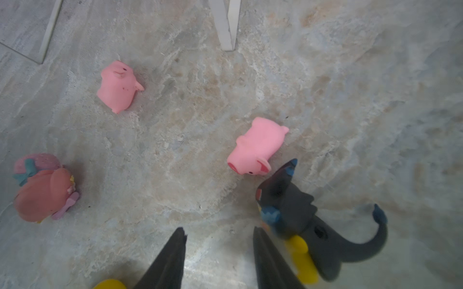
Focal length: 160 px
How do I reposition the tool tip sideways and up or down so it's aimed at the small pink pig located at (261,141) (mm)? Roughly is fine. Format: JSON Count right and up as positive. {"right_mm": 27, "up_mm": 38}
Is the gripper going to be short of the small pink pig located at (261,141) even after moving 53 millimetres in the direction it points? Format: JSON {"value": false}
